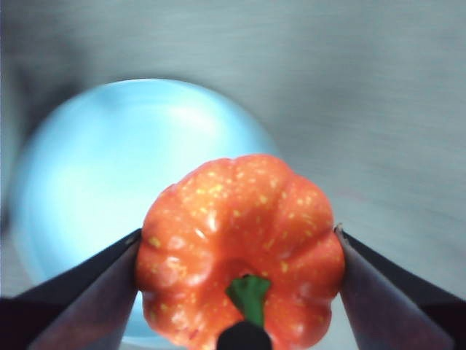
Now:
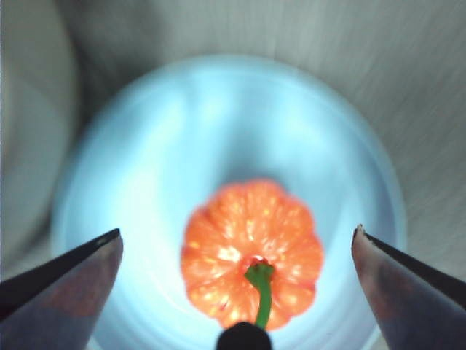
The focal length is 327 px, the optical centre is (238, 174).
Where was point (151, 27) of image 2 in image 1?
[76, 57]
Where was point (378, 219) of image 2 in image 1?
hidden
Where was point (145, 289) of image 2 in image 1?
hidden
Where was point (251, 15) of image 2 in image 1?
[155, 43]
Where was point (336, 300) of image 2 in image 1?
hidden
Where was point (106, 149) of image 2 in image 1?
[48, 155]
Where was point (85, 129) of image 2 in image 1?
[28, 142]
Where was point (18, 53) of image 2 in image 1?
out of view
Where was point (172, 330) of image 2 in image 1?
hidden
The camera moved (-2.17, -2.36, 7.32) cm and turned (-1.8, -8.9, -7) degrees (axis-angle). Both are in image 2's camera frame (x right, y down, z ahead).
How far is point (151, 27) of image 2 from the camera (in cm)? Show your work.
Same point in image 1: (76, 57)
Lens distortion: small
Without the rotation = (76, 57) rotated by (1.8, 8.9, 7) degrees = (148, 37)
Disparity in y = 37 - 27 = 10 px
Pixels from centre = 37 - 174 = -137 px
Depth = (focal length * move down - pixels from centre * move ahead) / disparity = (327 * (-2.36) - (-137) * 7.32) / 10 = (-771.72 - (-1002.84)) / 10 = 231.12 / 10 = 23.1 cm
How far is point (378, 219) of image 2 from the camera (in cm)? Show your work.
Same point in image 1: hidden, so can't triangulate
Depth ~ 20.0 cm
